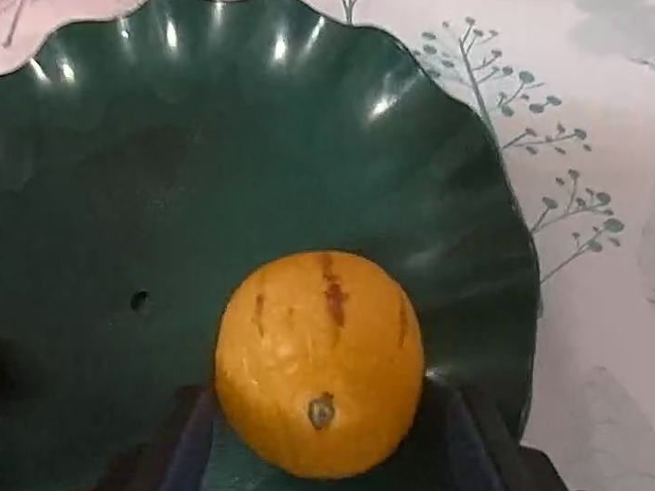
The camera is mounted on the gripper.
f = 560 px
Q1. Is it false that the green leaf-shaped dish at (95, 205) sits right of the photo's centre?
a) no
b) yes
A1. b

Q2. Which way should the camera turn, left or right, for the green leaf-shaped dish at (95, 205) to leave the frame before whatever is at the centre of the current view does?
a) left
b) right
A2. b

